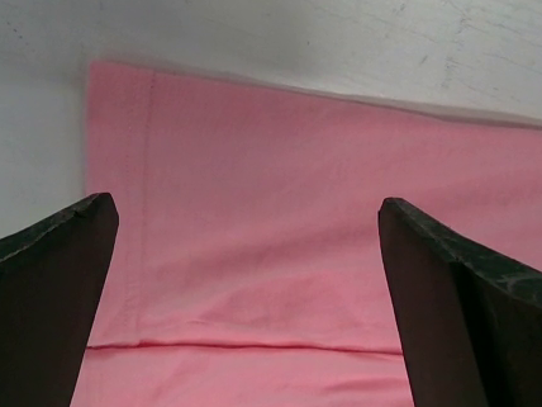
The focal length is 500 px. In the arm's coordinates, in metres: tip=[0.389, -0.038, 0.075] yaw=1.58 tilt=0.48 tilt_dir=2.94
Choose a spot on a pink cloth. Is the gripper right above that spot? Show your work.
Pink cloth: at (245, 330)
Where the gripper would land: (234, 135)
Offset right in the picture ≈ 0.003 m
Offset up in the picture ≈ -0.108 m
Picture right, in the arm's axes = (cos(yaw), sin(yaw)) = (cos(1.58), sin(1.58)) = (-0.009, 1.000)
Picture up, in the arm's axes = (-sin(yaw), cos(yaw)) = (-1.000, -0.009)
Move = offset right · picture right + offset up · picture up = 0.003 · (-0.009, 1.000) + (-0.108) · (-1.000, -0.009) = (0.108, 0.004) m
Goal = tip + move = (0.389, -0.038) + (0.108, 0.004) = (0.497, -0.034) m
Distance to move = √(0.108² + 0.004²) = 0.108 m
Lined up (within 0.02 m)? 0.108 ≥ 0.02, so no
